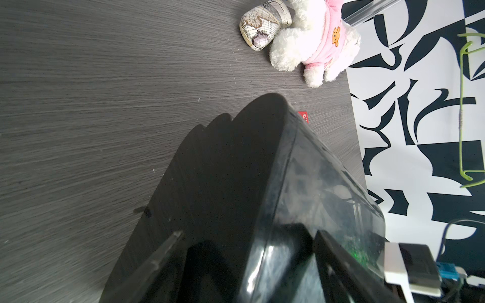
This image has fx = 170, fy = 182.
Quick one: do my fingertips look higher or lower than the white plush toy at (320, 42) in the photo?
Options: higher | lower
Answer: lower
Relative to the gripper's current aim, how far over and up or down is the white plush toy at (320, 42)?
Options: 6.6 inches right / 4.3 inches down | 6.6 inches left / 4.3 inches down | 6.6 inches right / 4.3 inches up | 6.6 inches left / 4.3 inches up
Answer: 6.6 inches right / 4.3 inches up
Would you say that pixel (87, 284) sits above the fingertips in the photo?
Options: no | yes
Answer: no
